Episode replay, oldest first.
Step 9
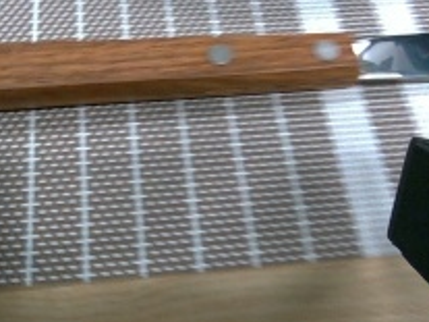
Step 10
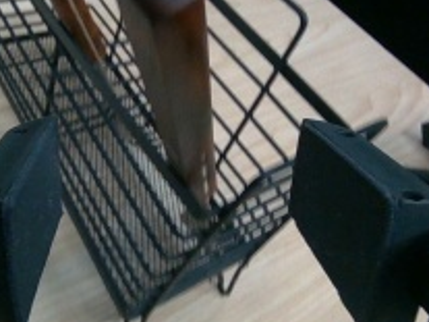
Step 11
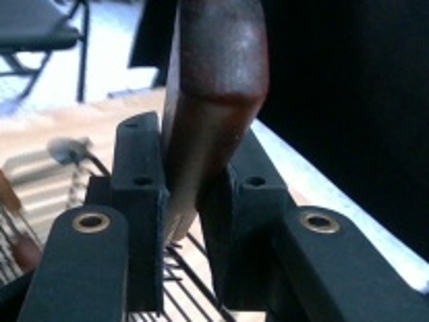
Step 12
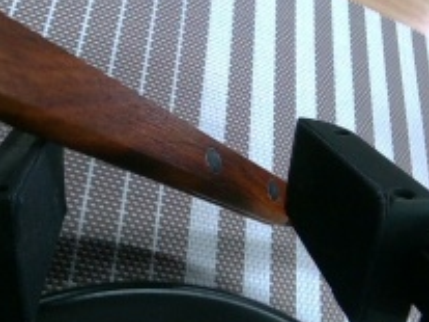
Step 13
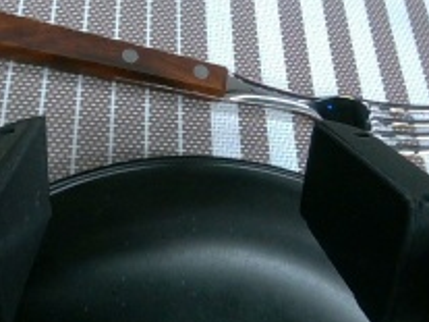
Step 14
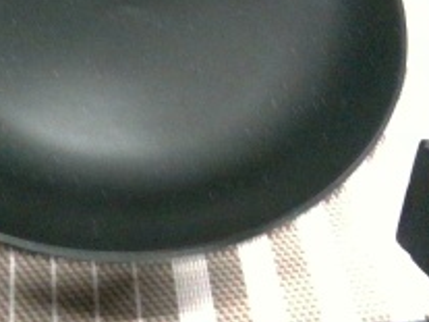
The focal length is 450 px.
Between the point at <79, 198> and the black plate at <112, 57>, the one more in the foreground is the point at <79, 198>.
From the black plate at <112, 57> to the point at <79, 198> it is 2.3 inches.
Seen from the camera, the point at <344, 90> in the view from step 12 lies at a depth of 8.6 inches.
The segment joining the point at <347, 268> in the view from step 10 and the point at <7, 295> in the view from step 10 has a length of 2.4 inches.
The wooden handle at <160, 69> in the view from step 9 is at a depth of 4.2 inches.
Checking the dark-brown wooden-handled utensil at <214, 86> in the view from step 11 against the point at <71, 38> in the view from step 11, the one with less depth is the dark-brown wooden-handled utensil at <214, 86> in the view from step 11.
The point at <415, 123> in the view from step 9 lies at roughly 4.9 inches from the camera.
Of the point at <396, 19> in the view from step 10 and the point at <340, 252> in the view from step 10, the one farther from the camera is the point at <396, 19> in the view from step 10.
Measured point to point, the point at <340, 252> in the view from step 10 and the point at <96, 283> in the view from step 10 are 7.0 inches apart.
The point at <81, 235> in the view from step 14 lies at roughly 4.8 inches from the camera.
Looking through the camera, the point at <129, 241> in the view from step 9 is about 4.0 inches away.
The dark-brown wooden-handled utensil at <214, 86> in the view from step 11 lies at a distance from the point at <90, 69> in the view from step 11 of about 69.9 inches.
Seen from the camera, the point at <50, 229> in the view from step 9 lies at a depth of 3.9 inches.
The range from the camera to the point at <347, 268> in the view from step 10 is 3.6 inches.
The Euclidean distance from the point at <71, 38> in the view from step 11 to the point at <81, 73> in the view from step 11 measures 6.5 inches.
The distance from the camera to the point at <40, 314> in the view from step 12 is 3.3 inches.
